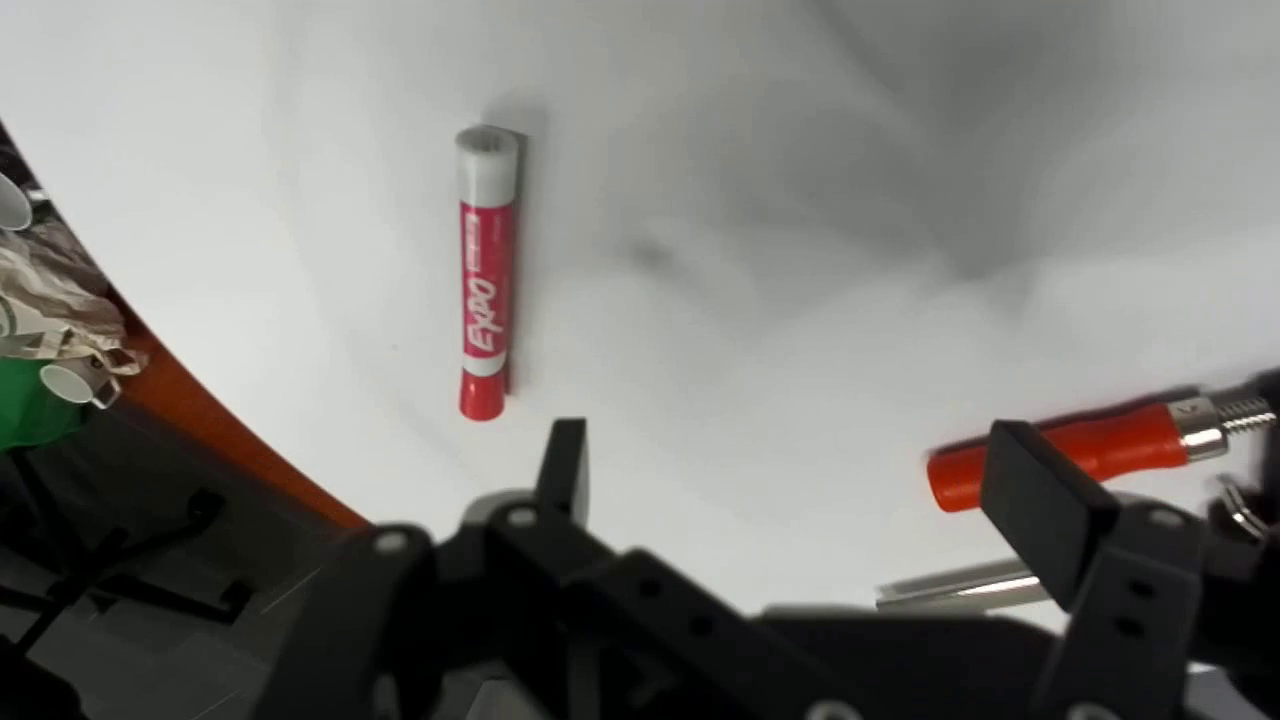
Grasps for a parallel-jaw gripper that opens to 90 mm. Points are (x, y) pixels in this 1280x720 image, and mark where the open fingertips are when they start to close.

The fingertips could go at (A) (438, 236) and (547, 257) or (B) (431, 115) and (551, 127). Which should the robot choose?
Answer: A

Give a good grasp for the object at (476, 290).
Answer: [[440, 281], [541, 302]]

